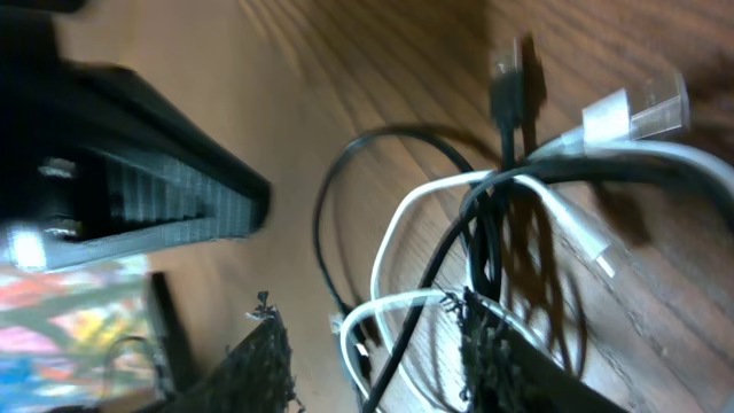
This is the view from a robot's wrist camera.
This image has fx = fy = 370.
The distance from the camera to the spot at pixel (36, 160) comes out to 114 mm.
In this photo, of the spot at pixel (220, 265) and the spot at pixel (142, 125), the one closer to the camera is the spot at pixel (142, 125).
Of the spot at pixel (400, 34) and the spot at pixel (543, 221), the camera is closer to the spot at pixel (543, 221).
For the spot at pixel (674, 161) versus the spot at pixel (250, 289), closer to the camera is the spot at pixel (674, 161).
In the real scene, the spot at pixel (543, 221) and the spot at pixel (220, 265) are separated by 324 mm, point to point.
